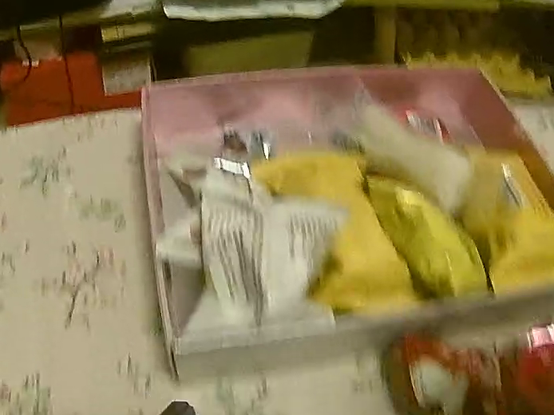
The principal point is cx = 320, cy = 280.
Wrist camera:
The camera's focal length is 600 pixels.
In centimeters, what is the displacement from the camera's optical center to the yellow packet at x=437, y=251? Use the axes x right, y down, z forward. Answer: [7.0, -1.5, 29.3]
